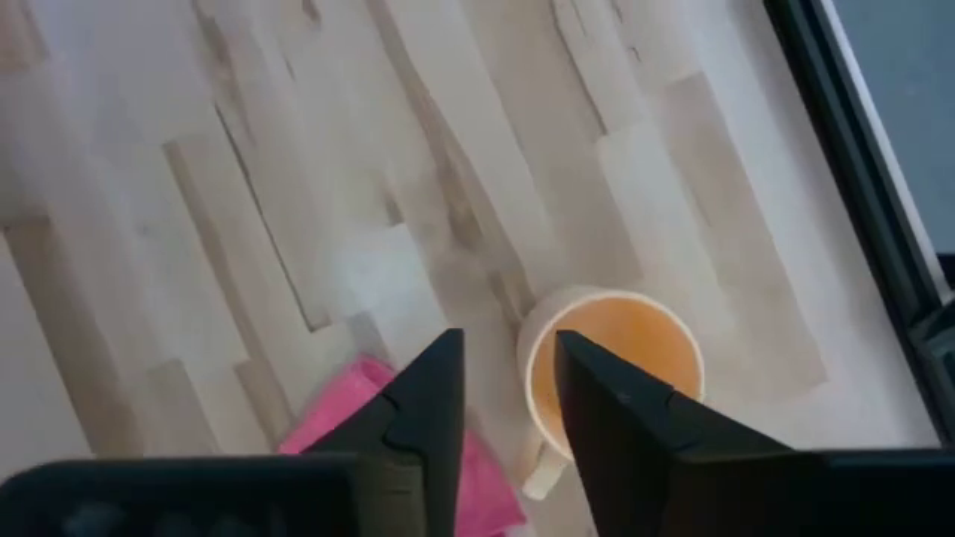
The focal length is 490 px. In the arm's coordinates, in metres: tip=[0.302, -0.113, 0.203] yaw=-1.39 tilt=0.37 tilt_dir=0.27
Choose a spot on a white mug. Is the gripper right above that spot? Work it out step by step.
White mug: at (658, 311)
Where the gripper would land: (503, 299)
Gap right in the picture ≈ 0.073 m
Gap up in the picture ≈ 0.000 m
Picture right, in the arm's axes = (cos(yaw), sin(yaw)) = (cos(-1.39), sin(-1.39)) = (0.180, -0.984)
Picture up, in the arm's axes = (-sin(yaw), cos(yaw)) = (0.984, 0.180)
Move = gap right × picture right + gap up × picture up = 0.073 × (0.180, -0.984) + 0.000 × (0.984, 0.180) = (0.013, -0.072) m
Goal = tip + move = (0.302, -0.113) + (0.013, -0.072) = (0.315, -0.185) m
Distance to move = √(0.013² + (-0.072)²) = 0.073 m
Lined up (within 0.02 m)? 0.073 ≥ 0.02, so no
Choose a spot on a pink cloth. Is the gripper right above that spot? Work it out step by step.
Pink cloth: at (488, 507)
Where the gripper would land: (503, 299)
Gap right in the picture ≈ -0.009 m
Gap up in the picture ≈ -0.132 m
Picture right, in the arm's axes = (cos(yaw), sin(yaw)) = (cos(-1.39), sin(-1.39)) = (0.180, -0.984)
Picture up, in the arm's axes = (-sin(yaw), cos(yaw)) = (0.984, 0.180)
Move = gap right × picture right + gap up × picture up = -0.009 × (0.180, -0.984) + (-0.132) × (0.984, 0.180) = (-0.132, -0.015) m
Goal = tip + move = (0.302, -0.113) + (-0.132, -0.015) = (0.170, -0.128) m
Distance to move = √((-0.132)² + (-0.015)²) = 0.133 m
Lined up (within 0.02 m)? 0.133 ≥ 0.02, so no
